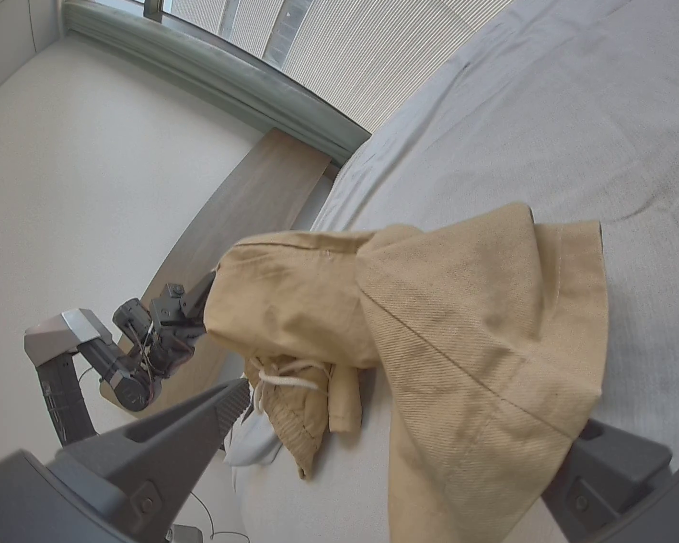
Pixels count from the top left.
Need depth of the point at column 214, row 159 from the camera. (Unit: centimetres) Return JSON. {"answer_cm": 114.8}
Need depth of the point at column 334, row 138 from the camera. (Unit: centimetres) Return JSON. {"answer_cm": 120.8}
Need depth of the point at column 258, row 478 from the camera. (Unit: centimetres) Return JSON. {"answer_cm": 36.9}
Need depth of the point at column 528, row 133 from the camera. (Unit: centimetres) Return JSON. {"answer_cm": 19.3}
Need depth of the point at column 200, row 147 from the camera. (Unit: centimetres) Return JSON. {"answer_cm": 112.9}
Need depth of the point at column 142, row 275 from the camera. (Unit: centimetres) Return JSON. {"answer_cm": 88.1}
